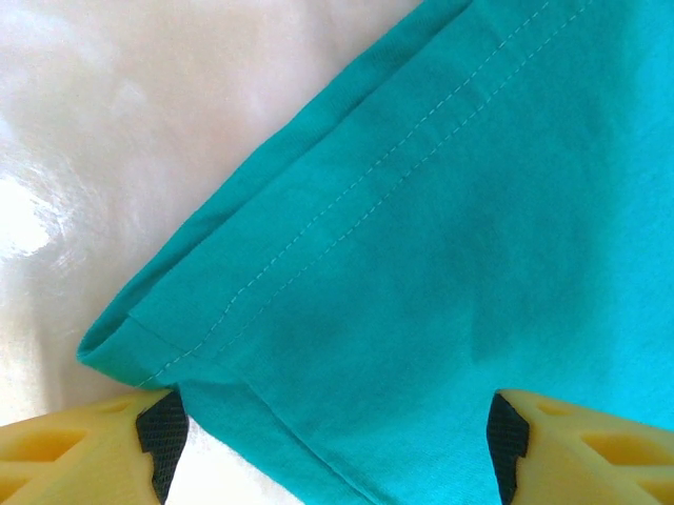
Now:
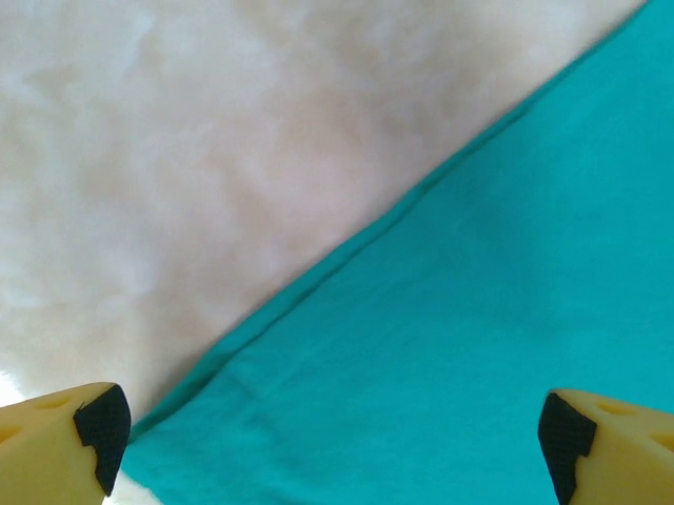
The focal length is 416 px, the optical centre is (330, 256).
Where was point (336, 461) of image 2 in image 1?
[522, 326]
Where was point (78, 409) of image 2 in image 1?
on the gripper
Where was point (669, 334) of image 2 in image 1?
out of view
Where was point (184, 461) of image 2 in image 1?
[334, 267]
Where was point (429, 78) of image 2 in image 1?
out of view
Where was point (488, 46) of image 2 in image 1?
out of view
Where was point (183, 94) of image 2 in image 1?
out of view
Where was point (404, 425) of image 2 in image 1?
[616, 304]
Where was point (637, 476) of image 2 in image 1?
on the gripper
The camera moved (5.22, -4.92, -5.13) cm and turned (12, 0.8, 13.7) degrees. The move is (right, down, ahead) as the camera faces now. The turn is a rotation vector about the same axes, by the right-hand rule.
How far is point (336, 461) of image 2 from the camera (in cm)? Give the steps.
Match in image 1: (522, 326)
Lens distortion: small
Corrected for the turn = (522, 326) rotated by (-12, -0.8, -13.7) degrees = (546, 368)
Disparity in x = 546 - 336 = 210 px
Pixels from centre = 546 - 330 = 216 px
Depth = (focal length · move right - pixels from centre · move ahead) / disparity = (416 · 5.22 - 216 · (-5.13)) / 210 = (2171.52 - (-1108.08)) / 210 = 3279.6 / 210 = 15.6 cm
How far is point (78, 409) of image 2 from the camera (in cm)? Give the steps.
Match in image 1: it moves with the camera, so can't triangulate
Depth ≈ 7.8 cm
